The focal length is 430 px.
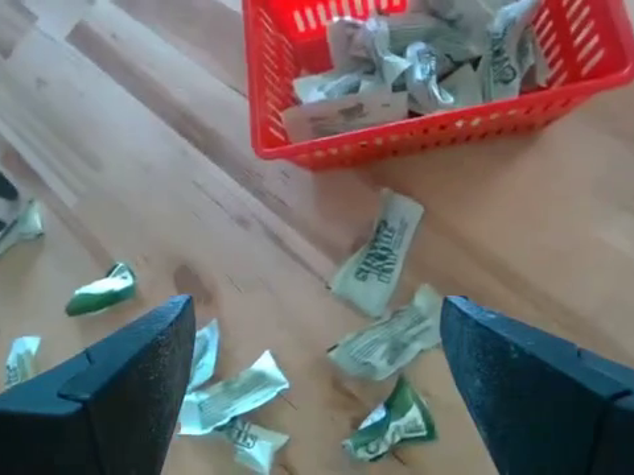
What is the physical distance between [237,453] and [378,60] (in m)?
0.20

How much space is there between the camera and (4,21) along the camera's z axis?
33.9cm

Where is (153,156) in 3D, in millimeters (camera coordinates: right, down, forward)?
(-108, -54, 275)

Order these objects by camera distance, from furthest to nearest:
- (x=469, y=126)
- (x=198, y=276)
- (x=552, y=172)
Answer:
1. (x=198, y=276)
2. (x=552, y=172)
3. (x=469, y=126)

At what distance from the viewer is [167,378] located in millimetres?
84

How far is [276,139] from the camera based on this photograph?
209 millimetres

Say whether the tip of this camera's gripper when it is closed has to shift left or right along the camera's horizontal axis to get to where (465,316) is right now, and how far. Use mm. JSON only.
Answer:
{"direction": "right", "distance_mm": 30}

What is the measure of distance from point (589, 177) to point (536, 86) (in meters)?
0.05

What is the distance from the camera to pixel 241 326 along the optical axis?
0.778ft

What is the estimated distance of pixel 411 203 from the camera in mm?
228

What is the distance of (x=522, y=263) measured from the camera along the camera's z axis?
213mm

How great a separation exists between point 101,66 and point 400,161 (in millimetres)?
230

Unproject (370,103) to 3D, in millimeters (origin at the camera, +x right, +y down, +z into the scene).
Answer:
(25, -64, 209)

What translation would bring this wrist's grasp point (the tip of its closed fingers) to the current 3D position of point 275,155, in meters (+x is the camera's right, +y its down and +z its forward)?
(-0.021, -0.055, 0.080)

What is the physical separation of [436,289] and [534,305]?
44 mm

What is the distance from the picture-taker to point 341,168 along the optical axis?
0.796 ft

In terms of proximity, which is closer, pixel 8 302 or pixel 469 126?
pixel 469 126

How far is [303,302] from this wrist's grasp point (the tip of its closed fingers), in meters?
0.12

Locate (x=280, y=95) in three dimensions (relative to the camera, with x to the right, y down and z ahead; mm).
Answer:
(-19, -75, 225)

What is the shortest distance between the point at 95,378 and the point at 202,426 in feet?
0.55

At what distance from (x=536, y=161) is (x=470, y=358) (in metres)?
0.16

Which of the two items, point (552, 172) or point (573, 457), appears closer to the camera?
point (573, 457)

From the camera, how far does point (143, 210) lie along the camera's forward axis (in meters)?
0.27

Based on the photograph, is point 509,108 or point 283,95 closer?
point 509,108

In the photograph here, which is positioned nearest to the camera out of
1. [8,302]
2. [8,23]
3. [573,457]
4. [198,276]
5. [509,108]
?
[573,457]

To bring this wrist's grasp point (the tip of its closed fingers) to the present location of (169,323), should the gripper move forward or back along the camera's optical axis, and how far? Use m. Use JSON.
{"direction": "back", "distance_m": 0.023}

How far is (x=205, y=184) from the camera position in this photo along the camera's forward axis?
0.858 feet
